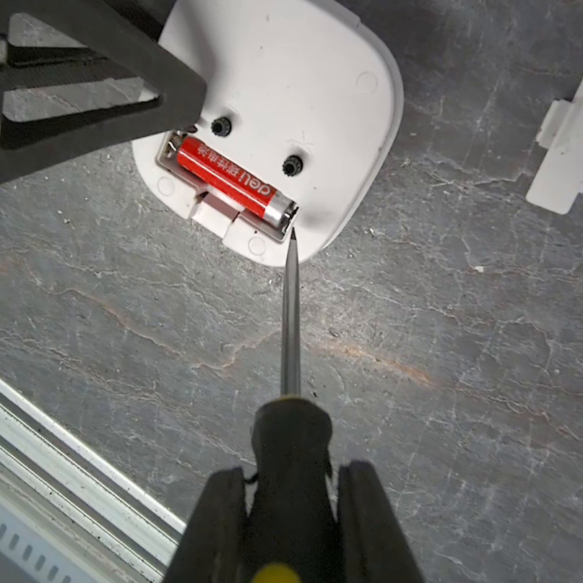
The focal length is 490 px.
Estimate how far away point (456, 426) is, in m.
0.234
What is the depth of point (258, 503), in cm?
7.5
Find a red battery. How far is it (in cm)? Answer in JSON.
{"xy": [264, 201], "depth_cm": 19.2}
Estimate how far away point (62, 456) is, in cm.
30.7
